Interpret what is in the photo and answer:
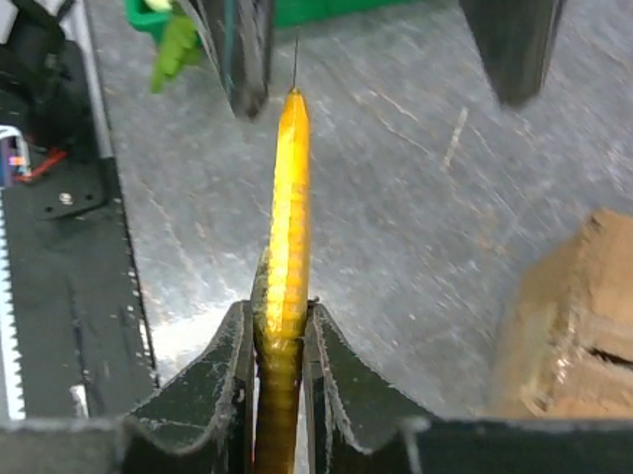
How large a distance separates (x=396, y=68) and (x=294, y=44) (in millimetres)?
107

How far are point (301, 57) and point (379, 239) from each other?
208mm

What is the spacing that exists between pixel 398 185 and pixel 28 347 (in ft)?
1.171

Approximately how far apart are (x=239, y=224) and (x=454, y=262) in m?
0.191

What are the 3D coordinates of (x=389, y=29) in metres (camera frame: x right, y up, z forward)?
(0.073, 0.208, 0.573)

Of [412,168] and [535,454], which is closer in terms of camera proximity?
[535,454]

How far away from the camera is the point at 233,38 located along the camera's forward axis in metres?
0.122

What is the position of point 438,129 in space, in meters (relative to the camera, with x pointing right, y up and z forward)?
(0.113, 0.100, 0.531)

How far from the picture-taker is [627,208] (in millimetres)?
493

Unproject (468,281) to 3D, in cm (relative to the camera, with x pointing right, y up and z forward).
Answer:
(12.7, -3.7, 48.0)

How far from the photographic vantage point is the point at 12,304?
0.493 metres

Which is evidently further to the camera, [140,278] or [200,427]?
[140,278]

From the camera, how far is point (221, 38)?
12.7cm

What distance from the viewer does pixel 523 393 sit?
0.304 metres

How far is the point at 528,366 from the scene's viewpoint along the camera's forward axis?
0.326 m

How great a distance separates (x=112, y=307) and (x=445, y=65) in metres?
0.386

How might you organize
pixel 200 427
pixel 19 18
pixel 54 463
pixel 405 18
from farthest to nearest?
pixel 405 18
pixel 19 18
pixel 200 427
pixel 54 463

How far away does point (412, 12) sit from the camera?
1.901 feet

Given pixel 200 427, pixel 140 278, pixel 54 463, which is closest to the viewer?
pixel 54 463

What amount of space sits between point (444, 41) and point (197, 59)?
0.248 meters

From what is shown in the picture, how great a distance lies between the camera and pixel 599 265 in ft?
0.996

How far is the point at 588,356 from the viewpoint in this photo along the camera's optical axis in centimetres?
29.0

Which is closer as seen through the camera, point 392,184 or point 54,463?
point 54,463
